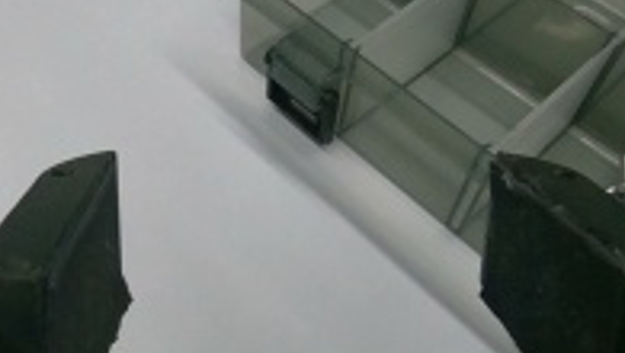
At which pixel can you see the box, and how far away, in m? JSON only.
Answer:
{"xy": [597, 36], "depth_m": 0.212}

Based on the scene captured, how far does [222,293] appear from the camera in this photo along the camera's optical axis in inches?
7.65

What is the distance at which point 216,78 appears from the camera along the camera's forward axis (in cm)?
23.9

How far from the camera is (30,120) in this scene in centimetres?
22.1

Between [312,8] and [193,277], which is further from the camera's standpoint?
[312,8]

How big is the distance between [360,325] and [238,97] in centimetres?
8.8

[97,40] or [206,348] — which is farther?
[97,40]

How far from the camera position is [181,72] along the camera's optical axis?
23.9cm

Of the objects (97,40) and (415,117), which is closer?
(415,117)

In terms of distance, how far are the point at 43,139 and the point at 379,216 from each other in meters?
0.109

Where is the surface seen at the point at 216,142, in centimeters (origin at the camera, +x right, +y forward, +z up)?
(-3.2, 22.3, 1.1)

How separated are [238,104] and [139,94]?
3.4 centimetres

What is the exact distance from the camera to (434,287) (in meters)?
0.202

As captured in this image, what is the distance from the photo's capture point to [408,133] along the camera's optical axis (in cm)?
19.9

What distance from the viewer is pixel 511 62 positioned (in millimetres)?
242

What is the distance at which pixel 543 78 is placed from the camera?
0.776 feet

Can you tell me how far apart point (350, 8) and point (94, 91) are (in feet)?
0.329

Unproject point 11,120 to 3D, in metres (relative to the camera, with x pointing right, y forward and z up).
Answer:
(-0.099, 0.220, 0.019)
